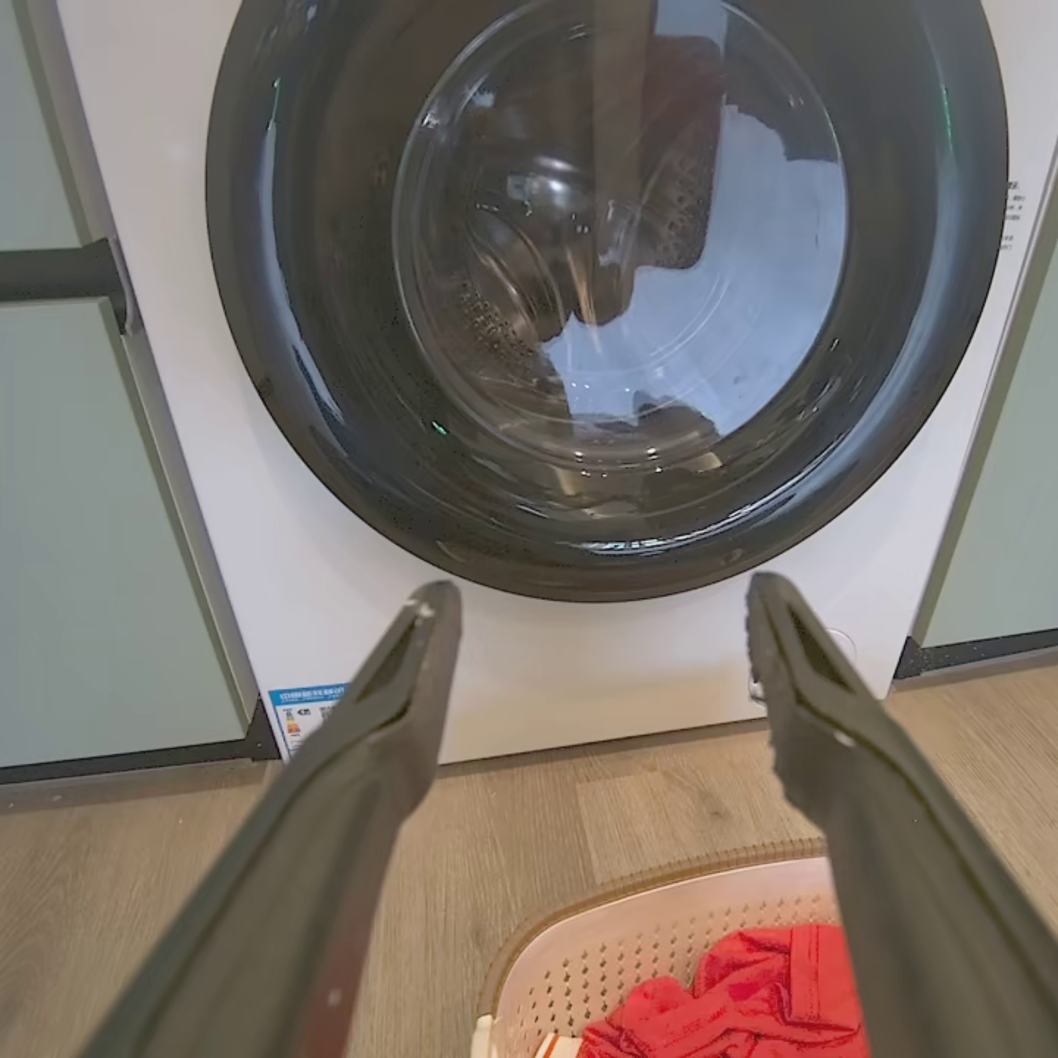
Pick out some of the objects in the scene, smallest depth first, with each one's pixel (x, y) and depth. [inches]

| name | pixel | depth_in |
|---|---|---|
| red cloth | [791, 992] | 17.7 |
| beige laundry basket | [569, 970] | 18.1 |

